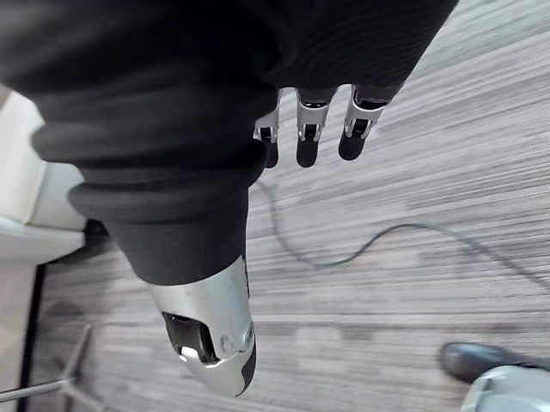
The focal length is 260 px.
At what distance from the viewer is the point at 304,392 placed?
1.892ft

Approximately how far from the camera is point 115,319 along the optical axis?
1.000m

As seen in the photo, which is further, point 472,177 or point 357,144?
point 472,177

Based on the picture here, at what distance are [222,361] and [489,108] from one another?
685mm

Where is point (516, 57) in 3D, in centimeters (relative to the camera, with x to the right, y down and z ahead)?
(50.4, -32.3, 51.7)

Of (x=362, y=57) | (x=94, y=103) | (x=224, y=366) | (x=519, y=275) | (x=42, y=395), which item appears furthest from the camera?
(x=42, y=395)

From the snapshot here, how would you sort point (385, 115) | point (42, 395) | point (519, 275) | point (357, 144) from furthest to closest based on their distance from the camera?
point (42, 395) → point (385, 115) → point (519, 275) → point (357, 144)

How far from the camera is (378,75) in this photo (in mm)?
78

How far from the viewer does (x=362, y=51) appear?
6.6 cm

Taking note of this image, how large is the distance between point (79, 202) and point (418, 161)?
2.090ft

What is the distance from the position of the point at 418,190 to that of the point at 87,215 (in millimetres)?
612

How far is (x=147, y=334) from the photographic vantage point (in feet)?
2.927

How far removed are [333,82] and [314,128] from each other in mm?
82

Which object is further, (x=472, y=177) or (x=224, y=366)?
(x=472, y=177)

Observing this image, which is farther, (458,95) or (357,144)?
(458,95)

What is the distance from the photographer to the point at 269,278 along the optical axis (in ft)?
2.244

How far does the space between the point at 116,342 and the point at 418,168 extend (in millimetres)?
1134

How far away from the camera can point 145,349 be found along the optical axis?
87.8 centimetres

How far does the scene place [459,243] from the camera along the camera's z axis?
49.5 centimetres

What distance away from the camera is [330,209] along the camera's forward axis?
64.2 centimetres

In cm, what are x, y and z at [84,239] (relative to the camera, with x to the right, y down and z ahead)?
(-69.6, 9.2, 98.9)

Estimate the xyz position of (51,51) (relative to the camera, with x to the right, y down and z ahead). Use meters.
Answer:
(-0.032, -0.025, 0.039)

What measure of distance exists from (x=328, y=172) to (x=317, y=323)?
1.208 feet
